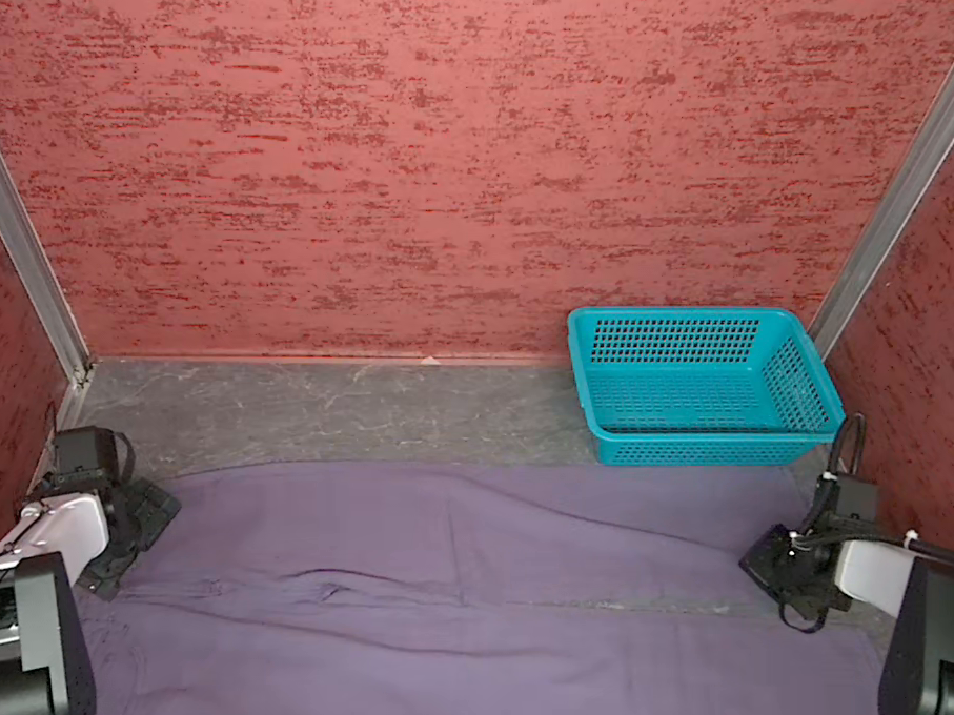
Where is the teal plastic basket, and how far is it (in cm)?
(678, 386), 120.8 cm
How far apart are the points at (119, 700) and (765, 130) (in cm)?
104.9
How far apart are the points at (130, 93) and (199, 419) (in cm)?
46.1
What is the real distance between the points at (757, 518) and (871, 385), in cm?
27.2
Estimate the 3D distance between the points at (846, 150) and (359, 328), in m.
0.717
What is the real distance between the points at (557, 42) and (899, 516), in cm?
77.5
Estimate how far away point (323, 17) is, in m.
0.849
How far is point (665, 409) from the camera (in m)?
1.177
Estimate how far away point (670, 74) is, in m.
0.901
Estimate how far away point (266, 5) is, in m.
0.843
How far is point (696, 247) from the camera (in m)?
1.100
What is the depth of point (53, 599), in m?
0.500
